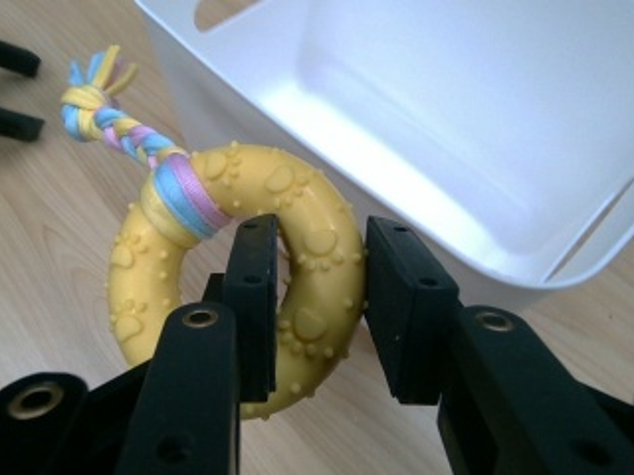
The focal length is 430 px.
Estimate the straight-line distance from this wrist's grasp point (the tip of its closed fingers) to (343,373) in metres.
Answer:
0.178

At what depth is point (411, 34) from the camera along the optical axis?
1.040 feet

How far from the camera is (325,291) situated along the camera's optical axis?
9.6 cm

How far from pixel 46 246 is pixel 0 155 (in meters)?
0.102

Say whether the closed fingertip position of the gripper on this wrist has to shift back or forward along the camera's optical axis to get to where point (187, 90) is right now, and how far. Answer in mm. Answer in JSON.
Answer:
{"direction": "forward", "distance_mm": 113}

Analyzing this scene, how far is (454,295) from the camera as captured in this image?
0.076 metres

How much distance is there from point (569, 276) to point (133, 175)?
0.299m

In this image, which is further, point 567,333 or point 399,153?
point 399,153

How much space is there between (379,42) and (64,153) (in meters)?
0.269

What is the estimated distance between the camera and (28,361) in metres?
0.260

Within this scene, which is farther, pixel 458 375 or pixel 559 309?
pixel 559 309

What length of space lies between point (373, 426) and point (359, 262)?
19.3 cm

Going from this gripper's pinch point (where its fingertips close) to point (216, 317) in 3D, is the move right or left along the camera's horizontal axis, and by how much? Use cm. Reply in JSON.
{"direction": "left", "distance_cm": 1.7}

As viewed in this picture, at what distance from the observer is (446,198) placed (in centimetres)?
33.2

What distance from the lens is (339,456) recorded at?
250 mm

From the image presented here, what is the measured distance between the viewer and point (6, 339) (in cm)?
26.6

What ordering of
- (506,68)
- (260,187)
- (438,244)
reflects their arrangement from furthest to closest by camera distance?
1. (506,68)
2. (438,244)
3. (260,187)

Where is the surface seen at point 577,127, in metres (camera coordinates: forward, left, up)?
(0.272, -0.158, 0.067)

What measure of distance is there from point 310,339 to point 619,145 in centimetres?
24.7

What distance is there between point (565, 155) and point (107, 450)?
30.7 centimetres

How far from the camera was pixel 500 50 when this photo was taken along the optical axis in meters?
0.281

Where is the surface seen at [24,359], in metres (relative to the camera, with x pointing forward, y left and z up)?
(0.261, 0.187, -0.078)

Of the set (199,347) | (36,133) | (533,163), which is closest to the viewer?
(199,347)

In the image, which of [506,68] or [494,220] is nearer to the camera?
[506,68]

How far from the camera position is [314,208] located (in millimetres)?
100

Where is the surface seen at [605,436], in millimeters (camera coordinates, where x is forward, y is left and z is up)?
(52, -33, -23)

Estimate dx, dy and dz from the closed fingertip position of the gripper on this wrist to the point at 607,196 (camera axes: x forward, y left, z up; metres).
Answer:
(0.134, -0.158, 0.029)
